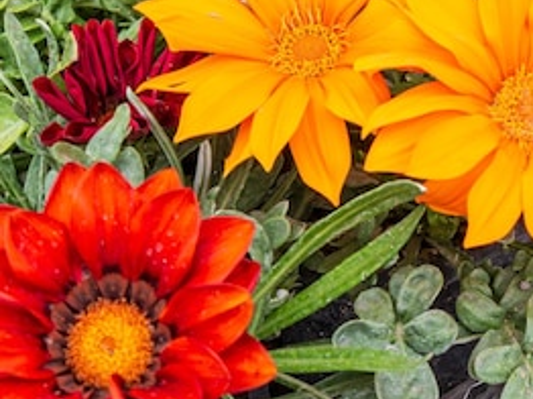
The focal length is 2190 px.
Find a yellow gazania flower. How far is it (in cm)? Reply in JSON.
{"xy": [531, 86], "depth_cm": 55.1}
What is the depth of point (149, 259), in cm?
51.5
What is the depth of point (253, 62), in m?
0.561
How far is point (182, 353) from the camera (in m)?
0.501
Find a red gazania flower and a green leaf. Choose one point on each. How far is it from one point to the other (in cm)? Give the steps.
Red gazania flower: at (108, 82), depth ~ 58.8 cm
Green leaf: at (340, 275), depth ~ 56.9 cm
Gap in the image plane ~ 8.0 cm
Depth gap = 58.8 - 56.9 = 1.9 cm
Total distance = sqrt(gap in the image plane**2 + depth gap**2) = sqrt(8.0**2 + 1.9**2) = 8.2 cm
